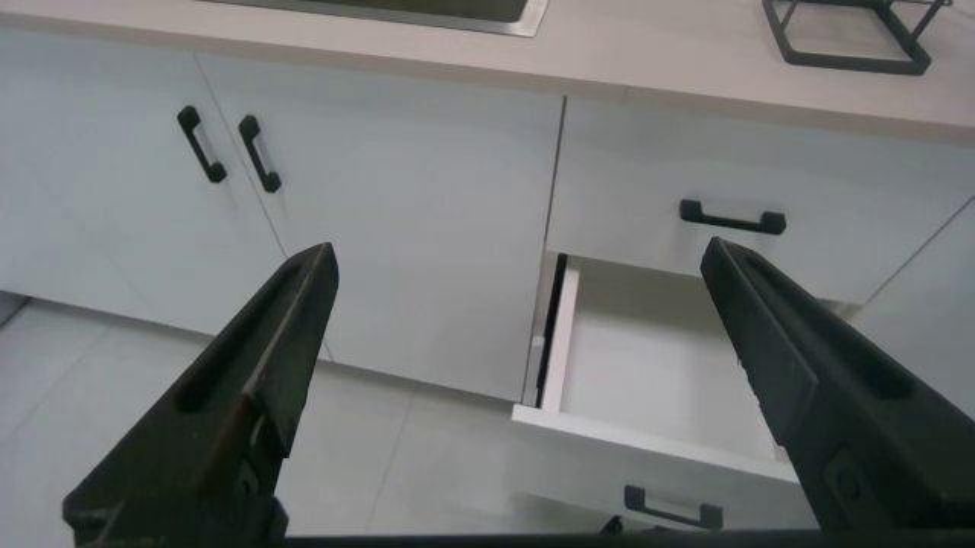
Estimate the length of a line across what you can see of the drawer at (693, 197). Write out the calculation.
Actual size ≈ 37.0 cm
Opposite edges: (557, 180), (937, 229)
Size in the image = √((937 - 557)² + (229 - 180)²) = 383 px
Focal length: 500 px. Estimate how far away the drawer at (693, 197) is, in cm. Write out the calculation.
Distance from the camera = focal length × actual size / size in the image = 500 × 37.0 / 383 = 48.3 cm
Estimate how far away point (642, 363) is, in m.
0.72
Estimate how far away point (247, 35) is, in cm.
47.3
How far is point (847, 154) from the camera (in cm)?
43.5
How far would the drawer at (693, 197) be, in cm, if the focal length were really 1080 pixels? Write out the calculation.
Distance from the camera = focal length × actual size / size in the image = 1080 × 37.0 / 383 = 104.3 cm
